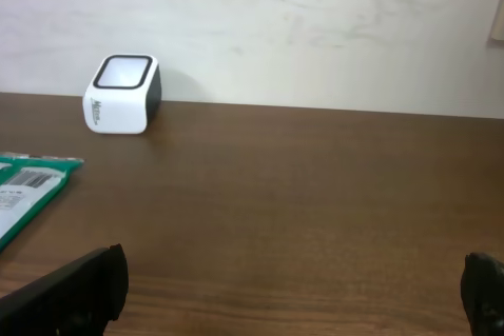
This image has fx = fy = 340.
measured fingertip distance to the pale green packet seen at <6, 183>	408mm.
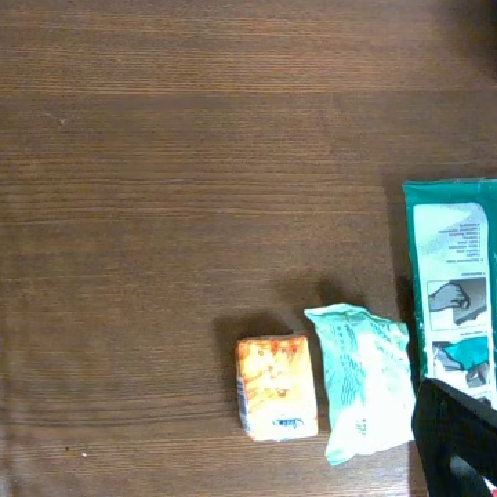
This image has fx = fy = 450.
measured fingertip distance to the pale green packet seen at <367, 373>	263mm.
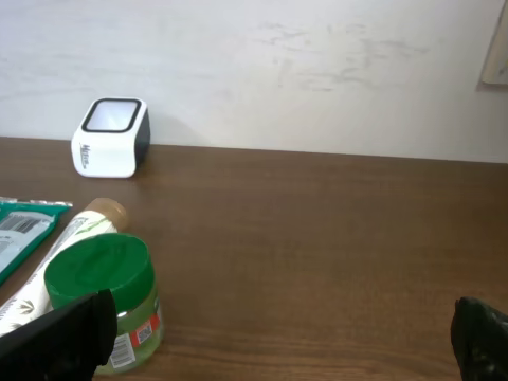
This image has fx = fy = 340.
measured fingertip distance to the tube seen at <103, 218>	306mm.
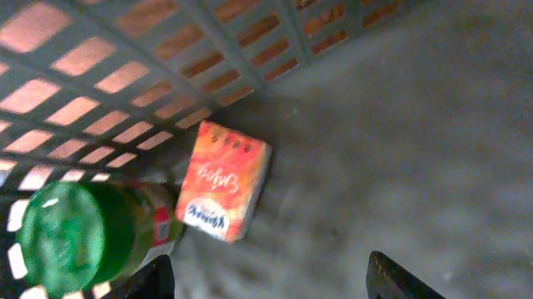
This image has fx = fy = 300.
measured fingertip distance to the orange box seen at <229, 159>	120mm.
